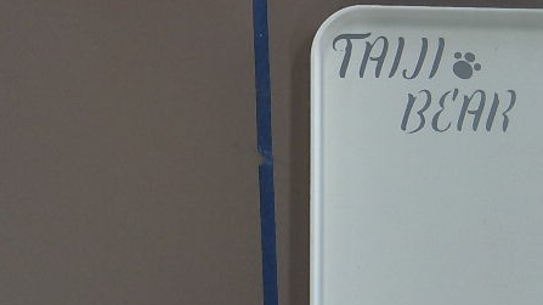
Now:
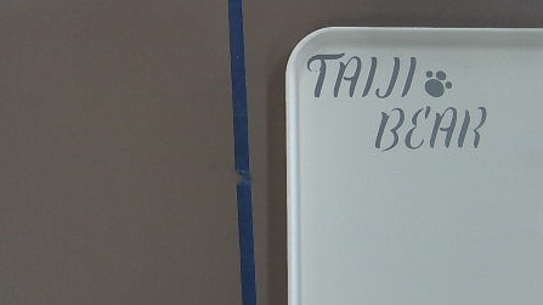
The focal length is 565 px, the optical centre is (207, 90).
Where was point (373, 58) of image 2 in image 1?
[400, 39]
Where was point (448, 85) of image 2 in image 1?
[477, 67]
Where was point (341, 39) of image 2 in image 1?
[368, 18]
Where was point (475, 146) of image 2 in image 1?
[504, 129]
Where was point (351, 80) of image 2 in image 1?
[378, 61]
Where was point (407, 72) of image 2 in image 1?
[435, 53]
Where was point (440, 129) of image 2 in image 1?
[468, 112]
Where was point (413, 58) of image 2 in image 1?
[441, 39]
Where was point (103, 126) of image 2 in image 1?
[124, 104]
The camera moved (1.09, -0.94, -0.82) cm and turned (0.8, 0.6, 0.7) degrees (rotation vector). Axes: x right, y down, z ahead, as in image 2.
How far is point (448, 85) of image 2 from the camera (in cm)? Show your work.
Match in image 1: (477, 67)
Lens distortion: small
Without the rotation = (477, 67) rotated by (-0.8, -0.6, -0.7) degrees = (469, 72)
Shift in x = 469 - 448 = 21 px
Pixels from centre = 469 - 207 = 262 px
Depth = (focal length · move right - pixels from centre · move ahead) / shift = (565 · 1.09 - 262 · (-0.82)) / 21 = (615.85 - (-214.84)) / 21 = 830.69 / 21 = 39.6 cm
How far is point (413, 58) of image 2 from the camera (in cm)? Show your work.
Match in image 1: (441, 39)
Lens distortion: small
Without the rotation = (441, 39) rotated by (-0.8, -0.6, -0.7) degrees = (433, 44)
Shift in x = 433 - 413 = 20 px
Pixels from centre = 433 - 207 = 226 px
Depth = (focal length · move right - pixels from centre · move ahead) / shift = (565 · 1.09 - 226 · (-0.82)) / 20 = (615.85 - (-185.32)) / 20 = 801.17 / 20 = 40.1 cm
